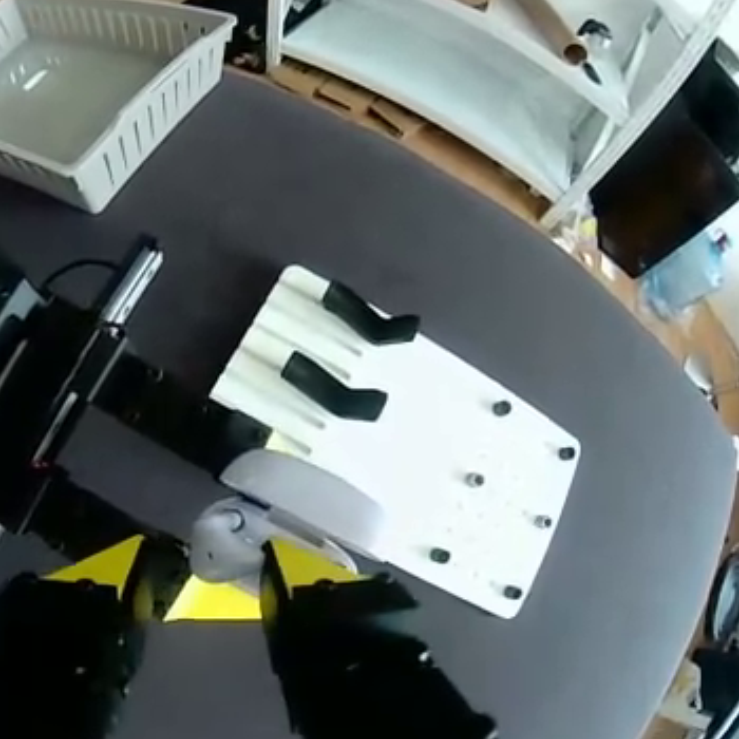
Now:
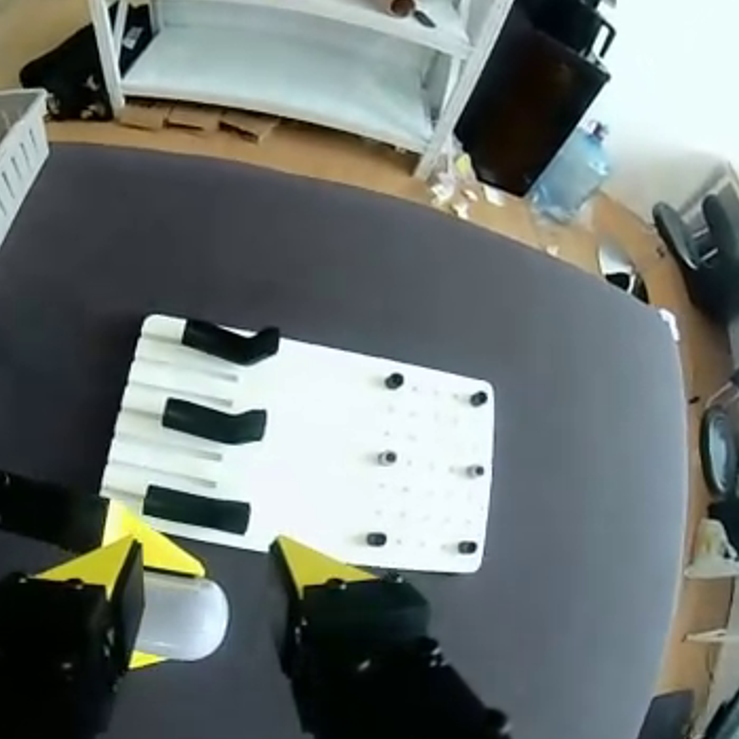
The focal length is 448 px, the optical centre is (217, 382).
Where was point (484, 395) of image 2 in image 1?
[572, 452]
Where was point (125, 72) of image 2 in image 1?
[288, 32]
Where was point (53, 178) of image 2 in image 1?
[219, 104]
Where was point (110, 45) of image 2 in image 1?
[280, 1]
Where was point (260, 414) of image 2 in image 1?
[380, 396]
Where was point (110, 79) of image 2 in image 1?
[272, 33]
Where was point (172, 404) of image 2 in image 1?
[296, 357]
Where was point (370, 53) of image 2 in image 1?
[529, 89]
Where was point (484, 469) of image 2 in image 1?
[551, 523]
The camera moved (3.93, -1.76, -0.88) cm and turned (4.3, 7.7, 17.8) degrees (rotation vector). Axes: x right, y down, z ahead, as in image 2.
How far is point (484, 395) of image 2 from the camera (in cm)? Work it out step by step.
In image 1: (572, 452)
Lens distortion: too large to triangulate
Depth by eye ~ 32.1 cm
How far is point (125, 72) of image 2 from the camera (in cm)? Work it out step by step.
In image 1: (288, 32)
Lens distortion: too large to triangulate
Depth by eye ~ 131.6 cm
